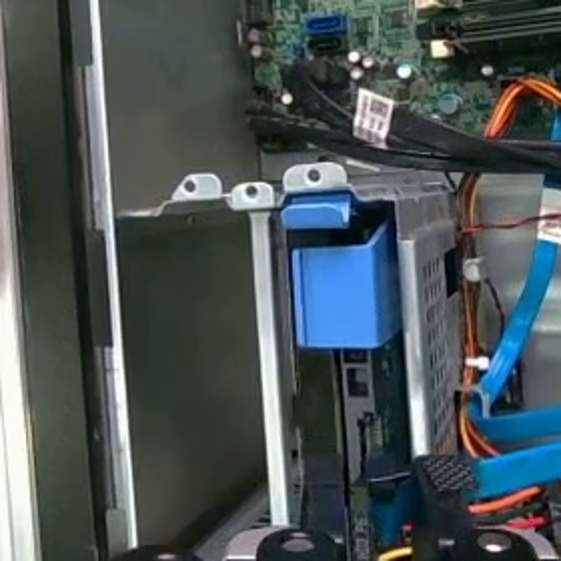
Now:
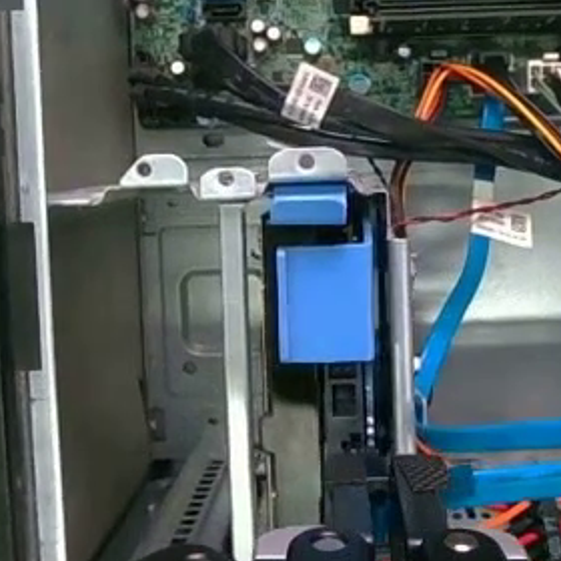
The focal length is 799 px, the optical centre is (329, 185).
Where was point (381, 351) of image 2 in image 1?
[394, 341]
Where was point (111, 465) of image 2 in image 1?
[225, 445]
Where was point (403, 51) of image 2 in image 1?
[486, 69]
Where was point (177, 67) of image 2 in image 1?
[287, 98]
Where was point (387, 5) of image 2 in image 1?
[471, 27]
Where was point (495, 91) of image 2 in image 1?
out of view
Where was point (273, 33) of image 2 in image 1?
[368, 61]
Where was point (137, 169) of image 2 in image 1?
[184, 186]
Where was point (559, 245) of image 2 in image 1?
out of view
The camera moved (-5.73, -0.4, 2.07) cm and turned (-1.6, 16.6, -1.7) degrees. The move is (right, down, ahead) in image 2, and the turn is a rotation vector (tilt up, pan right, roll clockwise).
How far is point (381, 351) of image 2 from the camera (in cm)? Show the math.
In image 1: (394, 341)
Lens distortion: small
With the camera's turn undone = (394, 341) rotated by (1.6, -16.6, 1.7) degrees = (156, 319)
Parallax in x = 156 - 381 = -225 px
Pixels from centre = 156 - 329 = -173 px
Depth = (focal length × move right - pixels from centre × move ahead) / parallax = (799 × (-5.73) - (-173) × 2.07) / (-225) = (-4578.27 - (-358.11)) / (-225) = -4220.16 / (-225) = 18.8 cm
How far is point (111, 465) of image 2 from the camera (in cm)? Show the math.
In image 1: (225, 445)
Lens distortion: small
With the camera's turn undone = (225, 445) rotated by (1.6, -16.6, 1.7) degrees = (-33, 435)
Parallax in x = -33 - 111 = -144 px
Pixels from centre = -33 - 329 = -362 px
Depth = (focal length × move right - pixels from centre × move ahead) / parallax = (799 × (-5.73) - (-362) × 2.07) / (-144) = (-4578.27 - (-749.34)) / (-144) = -3828.93 / (-144) = 26.6 cm
